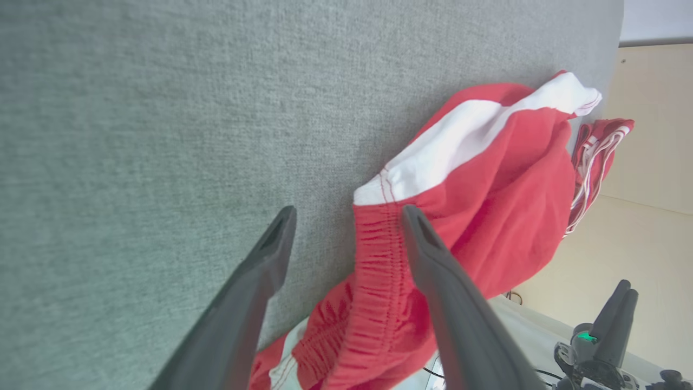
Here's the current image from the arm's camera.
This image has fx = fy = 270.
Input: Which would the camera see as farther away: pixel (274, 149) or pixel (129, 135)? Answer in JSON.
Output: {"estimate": "pixel (274, 149)"}
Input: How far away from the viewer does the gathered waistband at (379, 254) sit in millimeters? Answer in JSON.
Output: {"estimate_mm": 115}
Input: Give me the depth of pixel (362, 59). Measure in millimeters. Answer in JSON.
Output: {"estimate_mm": 116}
